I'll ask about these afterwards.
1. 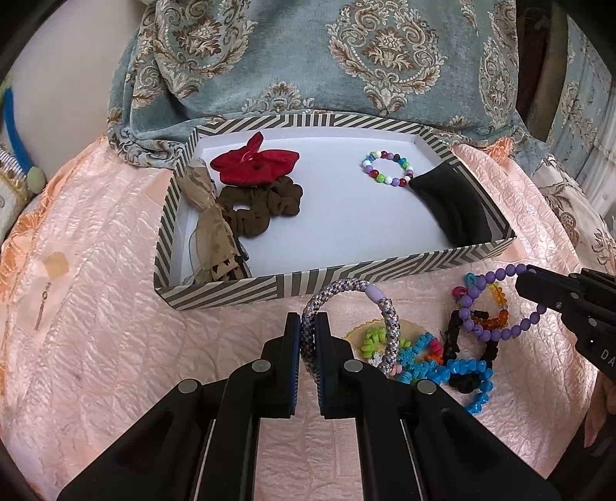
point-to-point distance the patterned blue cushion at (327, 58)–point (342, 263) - 12.5in.
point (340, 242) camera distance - 7.7in.
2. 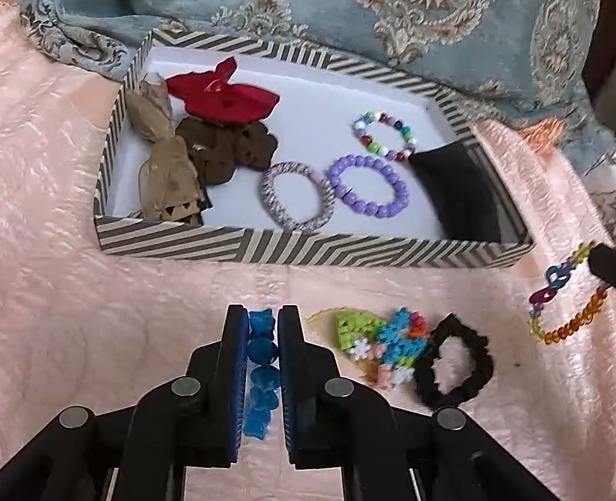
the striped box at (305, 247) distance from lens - 8.0in.
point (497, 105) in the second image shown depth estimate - 18.4in.
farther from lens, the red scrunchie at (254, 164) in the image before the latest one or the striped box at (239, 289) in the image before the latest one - The red scrunchie.
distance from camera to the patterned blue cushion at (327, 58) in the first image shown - 10.4in.
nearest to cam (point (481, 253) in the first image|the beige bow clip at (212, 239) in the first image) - The beige bow clip at (212, 239) in the first image.
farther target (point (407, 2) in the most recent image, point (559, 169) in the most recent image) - Point (559, 169) in the most recent image.
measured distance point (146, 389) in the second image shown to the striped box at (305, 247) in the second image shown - 4.4in.
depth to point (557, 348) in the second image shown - 10.1in.
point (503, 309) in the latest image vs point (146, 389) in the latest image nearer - Point (146, 389) in the latest image.
